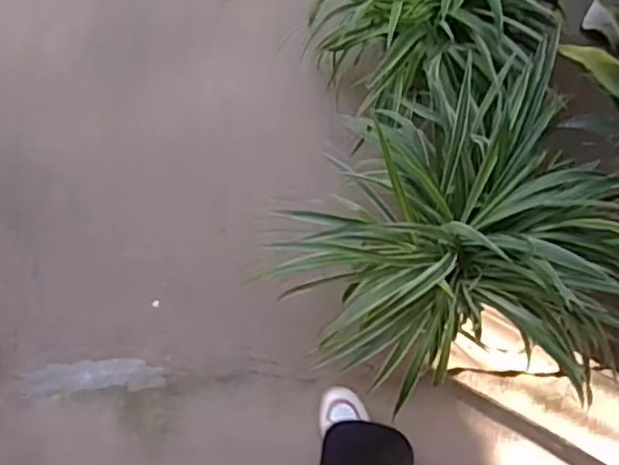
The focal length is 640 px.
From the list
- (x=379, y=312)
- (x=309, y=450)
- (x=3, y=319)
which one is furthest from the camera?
(x=3, y=319)

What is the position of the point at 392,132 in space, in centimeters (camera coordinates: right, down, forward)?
(15.8, -19.1, 125.0)

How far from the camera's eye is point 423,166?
1220 mm

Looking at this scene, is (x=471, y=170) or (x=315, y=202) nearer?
(x=471, y=170)

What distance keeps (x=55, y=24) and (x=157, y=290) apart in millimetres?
787

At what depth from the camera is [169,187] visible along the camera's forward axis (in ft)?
5.087

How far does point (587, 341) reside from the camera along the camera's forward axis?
122.9 cm

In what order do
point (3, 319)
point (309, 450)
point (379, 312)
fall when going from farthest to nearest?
point (3, 319)
point (309, 450)
point (379, 312)

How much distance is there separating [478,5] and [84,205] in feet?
3.262

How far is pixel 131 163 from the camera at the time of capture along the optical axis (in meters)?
1.563

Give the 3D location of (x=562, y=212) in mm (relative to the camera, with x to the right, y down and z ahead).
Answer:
(428, -32, 1115)

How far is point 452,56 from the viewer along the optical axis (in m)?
1.287

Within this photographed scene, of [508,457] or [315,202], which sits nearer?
[508,457]

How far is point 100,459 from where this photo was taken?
1.322 metres

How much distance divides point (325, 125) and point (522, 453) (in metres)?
0.864

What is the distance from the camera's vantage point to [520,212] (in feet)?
3.753

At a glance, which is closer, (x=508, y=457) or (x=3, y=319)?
(x=508, y=457)

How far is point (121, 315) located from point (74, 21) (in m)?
0.819

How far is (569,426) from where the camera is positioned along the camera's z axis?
1.358m

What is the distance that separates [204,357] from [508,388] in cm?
67.3

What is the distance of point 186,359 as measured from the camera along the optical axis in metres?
1.461

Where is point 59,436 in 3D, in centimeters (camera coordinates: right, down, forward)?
(-53.7, 43.6, 133.3)

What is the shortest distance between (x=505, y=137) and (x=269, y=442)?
0.769 meters
